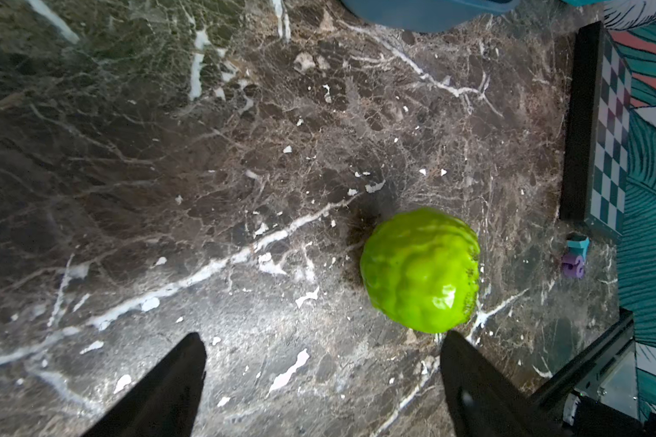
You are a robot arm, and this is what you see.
1. Along the approach direction, how far is the lime-green custard apple at pixel (420, 256) past the fingertips?
1: 96 mm 2: 66 mm
2
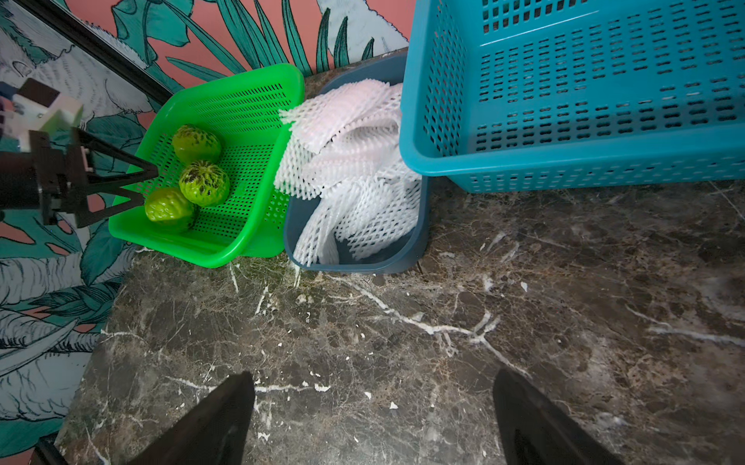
2. Along the approach direction, how far is the marble at pixel (586, 288) past the fingertips?
1: 119 mm 2: 71 mm
1
